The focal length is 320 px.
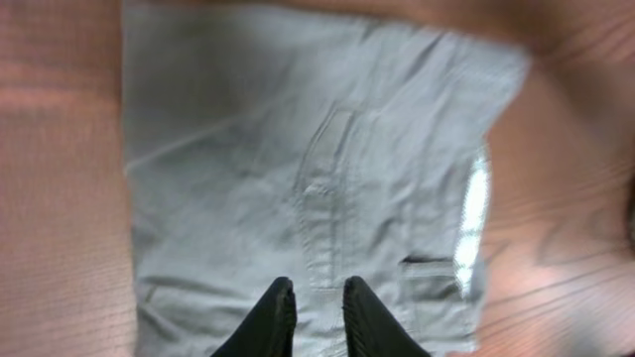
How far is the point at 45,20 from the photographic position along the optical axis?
0.673 feet

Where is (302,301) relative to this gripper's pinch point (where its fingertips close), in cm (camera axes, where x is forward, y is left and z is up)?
(16.9, 1.4, -6.7)

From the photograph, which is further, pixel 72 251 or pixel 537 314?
pixel 537 314

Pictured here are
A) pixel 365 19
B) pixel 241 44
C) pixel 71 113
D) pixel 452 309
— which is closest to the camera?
pixel 71 113

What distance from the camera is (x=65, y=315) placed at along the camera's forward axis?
20.8 centimetres

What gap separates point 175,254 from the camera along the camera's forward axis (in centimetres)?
23.1

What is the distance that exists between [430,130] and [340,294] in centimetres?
17.4

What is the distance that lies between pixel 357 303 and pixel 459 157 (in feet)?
0.926

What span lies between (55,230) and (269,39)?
0.202 metres

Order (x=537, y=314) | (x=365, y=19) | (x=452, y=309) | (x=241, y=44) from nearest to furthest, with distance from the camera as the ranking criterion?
(x=241, y=44)
(x=365, y=19)
(x=452, y=309)
(x=537, y=314)

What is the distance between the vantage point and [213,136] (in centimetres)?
24.1

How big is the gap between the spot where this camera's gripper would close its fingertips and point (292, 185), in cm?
17.0

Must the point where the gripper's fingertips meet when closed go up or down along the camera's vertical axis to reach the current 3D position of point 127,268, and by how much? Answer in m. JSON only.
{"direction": "down", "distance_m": 0.028}

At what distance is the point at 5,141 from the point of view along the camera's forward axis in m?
0.198

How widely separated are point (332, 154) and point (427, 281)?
15.4 centimetres

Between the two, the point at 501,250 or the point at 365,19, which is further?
the point at 501,250

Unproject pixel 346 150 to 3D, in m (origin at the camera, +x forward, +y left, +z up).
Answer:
(0.279, -0.023, 0.025)

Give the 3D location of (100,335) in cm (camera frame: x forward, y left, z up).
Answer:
(21.5, 14.8, -10.6)

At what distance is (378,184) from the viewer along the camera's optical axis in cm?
29.0

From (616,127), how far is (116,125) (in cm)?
56.2

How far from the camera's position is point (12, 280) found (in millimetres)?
199

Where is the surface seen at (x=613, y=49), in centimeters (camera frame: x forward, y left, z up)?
(41.3, -38.0, 16.8)

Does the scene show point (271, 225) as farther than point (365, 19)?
No

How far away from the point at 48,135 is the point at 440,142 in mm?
312

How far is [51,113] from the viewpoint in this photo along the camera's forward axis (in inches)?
8.11

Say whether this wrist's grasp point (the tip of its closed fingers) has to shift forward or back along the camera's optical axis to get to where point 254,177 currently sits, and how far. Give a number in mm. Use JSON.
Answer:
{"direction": "forward", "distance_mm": 156}

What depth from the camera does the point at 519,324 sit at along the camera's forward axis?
351mm
